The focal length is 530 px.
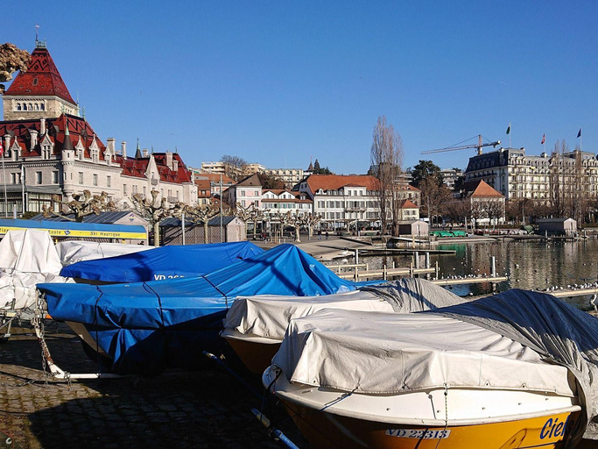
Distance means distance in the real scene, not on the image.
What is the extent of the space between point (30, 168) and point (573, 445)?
75853 mm

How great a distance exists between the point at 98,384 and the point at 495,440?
24.9ft

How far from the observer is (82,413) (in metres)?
8.73

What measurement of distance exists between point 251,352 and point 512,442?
4473 millimetres

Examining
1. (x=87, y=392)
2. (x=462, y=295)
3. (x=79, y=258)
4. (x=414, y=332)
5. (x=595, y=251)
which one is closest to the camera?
(x=414, y=332)

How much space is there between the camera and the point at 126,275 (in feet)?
48.7

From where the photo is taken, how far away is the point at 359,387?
5902 mm

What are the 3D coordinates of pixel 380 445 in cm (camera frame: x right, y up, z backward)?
(91, -245, -588)

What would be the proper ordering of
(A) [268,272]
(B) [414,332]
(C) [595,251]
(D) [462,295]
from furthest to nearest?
1. (C) [595,251]
2. (D) [462,295]
3. (A) [268,272]
4. (B) [414,332]

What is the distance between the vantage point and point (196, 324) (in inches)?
417

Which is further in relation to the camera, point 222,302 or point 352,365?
point 222,302

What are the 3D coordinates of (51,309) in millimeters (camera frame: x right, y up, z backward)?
(-4667, -1593, -10068)

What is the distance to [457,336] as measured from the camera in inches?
270

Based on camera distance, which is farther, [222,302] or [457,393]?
[222,302]

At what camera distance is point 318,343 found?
6212 mm

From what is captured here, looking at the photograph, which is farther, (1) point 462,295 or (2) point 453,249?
(2) point 453,249

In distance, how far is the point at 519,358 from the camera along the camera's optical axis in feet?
21.2

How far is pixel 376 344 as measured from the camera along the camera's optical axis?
19.9 ft

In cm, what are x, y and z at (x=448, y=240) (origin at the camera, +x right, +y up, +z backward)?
(2235, -242, -7859)

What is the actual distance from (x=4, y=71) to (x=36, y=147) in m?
68.9

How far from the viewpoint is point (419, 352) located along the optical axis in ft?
19.3

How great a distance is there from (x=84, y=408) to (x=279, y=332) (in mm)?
3523

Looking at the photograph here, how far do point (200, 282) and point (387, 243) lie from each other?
57.8m
